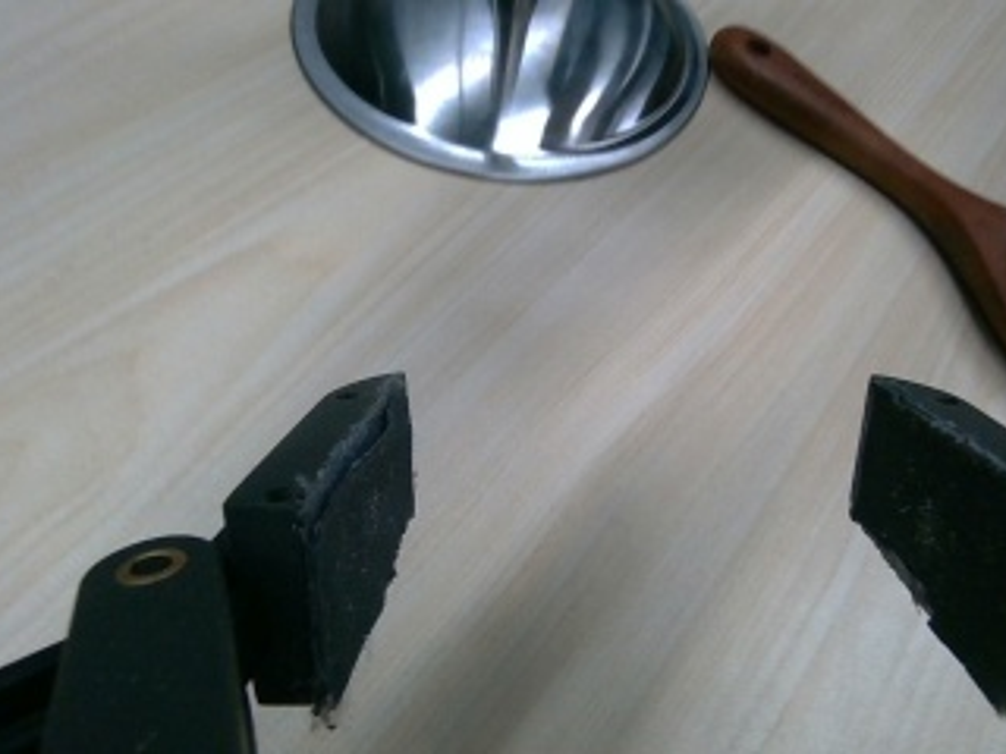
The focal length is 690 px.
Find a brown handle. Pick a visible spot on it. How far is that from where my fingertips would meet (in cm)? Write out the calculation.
Where the fingertips would meet: at (633, 422), depth ≈ 11.4 cm
Brown handle: at (759, 70), depth ≈ 24.0 cm
Forward = object depth − fingertip depth = 24.0 − 11.4 = 12.6 cm
Right of the fingertips ≈ 5.5 cm
Down from the fingertips ≈ -11.6 cm
Distance = √(forward² + right² + down²) = √(12.6² + 5.5² + (-11.6)²) = 18.0 cm
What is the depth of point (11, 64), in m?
0.209
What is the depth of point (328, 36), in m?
0.224
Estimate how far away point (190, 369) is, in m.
0.170
